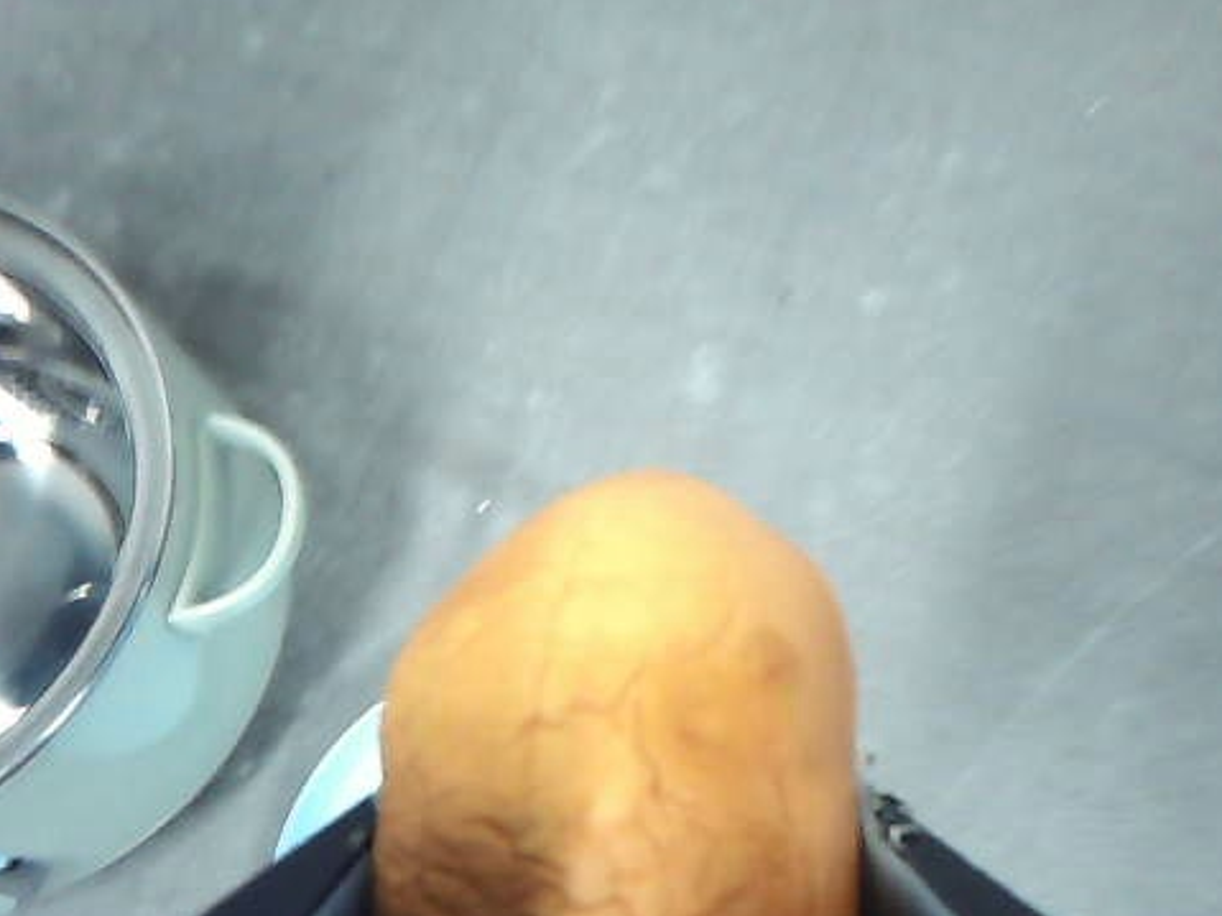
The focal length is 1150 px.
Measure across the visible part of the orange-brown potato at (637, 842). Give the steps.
Physical span ≈ 4.7 cm
Opposite edges: (373, 842), (861, 842)
Apparent span = 861 − 373 = 488 px
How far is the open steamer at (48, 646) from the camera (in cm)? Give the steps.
Physical span ≈ 22.5 cm
Opposite edges: (48, 228), (48, 889)
Apparent span = 889 − 228 = 661 px
Distance = focal length × physical span ÷ apparent span = 1150 × 22.5 ÷ 661 = 39.1 cm
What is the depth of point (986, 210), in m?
0.534
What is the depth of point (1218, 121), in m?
0.544
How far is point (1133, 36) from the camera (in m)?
0.560
